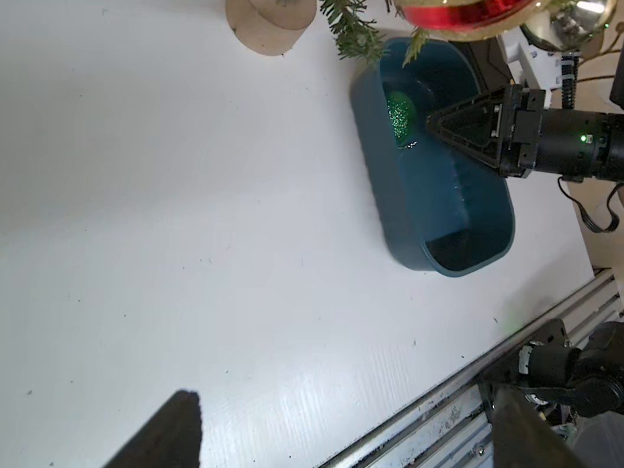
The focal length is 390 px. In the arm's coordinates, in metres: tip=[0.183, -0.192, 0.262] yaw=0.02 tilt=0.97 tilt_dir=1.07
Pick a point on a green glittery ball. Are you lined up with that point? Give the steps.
Green glittery ball: at (402, 111)
Going straight down, the gripper lands at: (148, 359)
Gap right in the image ≈ 0.244 m
Gap up in the image ≈ 0.256 m
Image right, in the arm's axes = (cos(yaw), sin(yaw)) = (cos(0.02), sin(0.02)) = (1.000, 0.020)
Image up, in the arm's axes = (-sin(yaw), cos(yaw)) = (-0.020, 1.000)
Move = gap right · image right + gap up · image up = 0.244 · (1.000, 0.020) + 0.256 · (-0.020, 1.000) = (0.239, 0.261) m
New position = tip + move = (0.183, -0.192) + (0.239, 0.261) = (0.422, 0.069) m
Distance to move = √(0.239² + 0.261²) = 0.354 m
Lined up (within 0.02 m)? 0.354 ≥ 0.02, so no
